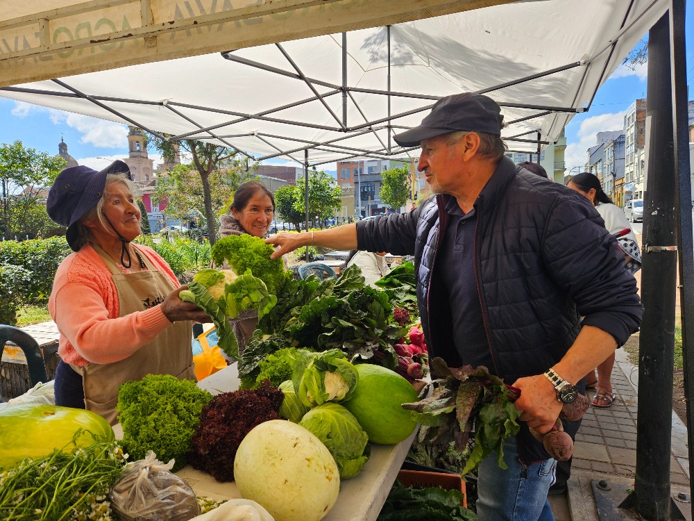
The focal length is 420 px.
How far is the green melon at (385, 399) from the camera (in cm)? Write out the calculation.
Opposite edges: (380, 366), (380, 444)
Physical size ≈ 30.7 cm
Size in pixels = 444 − 366 = 78 px
Depth = focal length × physical size ÷ size in pixels = 420 × 30.7 ÷ 78 = 165.3 cm
